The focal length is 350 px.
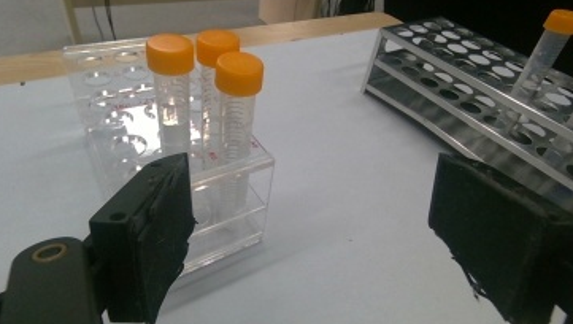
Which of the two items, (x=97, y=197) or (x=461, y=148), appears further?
(x=461, y=148)

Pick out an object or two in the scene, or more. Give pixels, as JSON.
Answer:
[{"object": "clear plastic rack", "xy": [227, 172]}]

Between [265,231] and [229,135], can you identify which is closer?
[229,135]

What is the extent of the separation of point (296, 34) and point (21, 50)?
1.78 meters

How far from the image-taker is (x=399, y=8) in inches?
55.62

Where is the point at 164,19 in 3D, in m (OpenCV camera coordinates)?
(-0.742, -0.861, 2.078)

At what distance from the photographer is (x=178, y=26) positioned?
2.04 m

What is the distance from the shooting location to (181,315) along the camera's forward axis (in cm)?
18.4

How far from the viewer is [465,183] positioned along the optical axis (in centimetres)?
8.6

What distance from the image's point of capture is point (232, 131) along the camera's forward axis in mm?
168

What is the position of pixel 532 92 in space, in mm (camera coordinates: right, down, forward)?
(195, -55, 279)

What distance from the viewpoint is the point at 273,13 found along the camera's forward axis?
2.05 metres

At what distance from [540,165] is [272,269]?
0.22 metres

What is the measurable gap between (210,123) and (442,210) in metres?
0.13

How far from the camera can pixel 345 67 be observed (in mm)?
432

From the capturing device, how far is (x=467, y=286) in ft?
0.74

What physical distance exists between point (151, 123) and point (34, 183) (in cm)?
11.4
